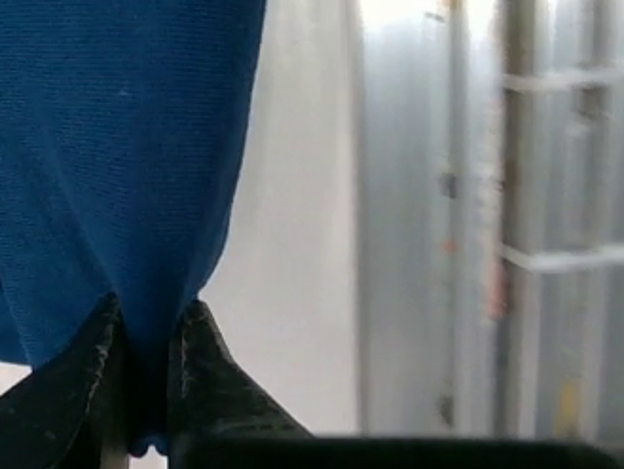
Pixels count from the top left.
Tell me: pixel (114, 357) or pixel (346, 130), which is nearer the camera?
1: pixel (346, 130)
2: pixel (114, 357)
-> 2
Tell me: pixel (423, 169) or pixel (23, 169), which is nearer the camera?
1: pixel (23, 169)
2: pixel (423, 169)
-> 1
Tell me: pixel (152, 92) or pixel (385, 18), which is nearer the camera?
1: pixel (385, 18)
2: pixel (152, 92)
-> 2
What's the range from the camera to pixel (188, 185)?
1: 4.5 cm
2: 23.5 cm
3: 13.5 cm
4: 7.8 cm
-> 3
Please estimate how far pixel (385, 18) lies from pixel (188, 185).
1: 2.5 cm
2: 4.5 cm
3: 1.4 cm
4: 8.1 cm
-> 4
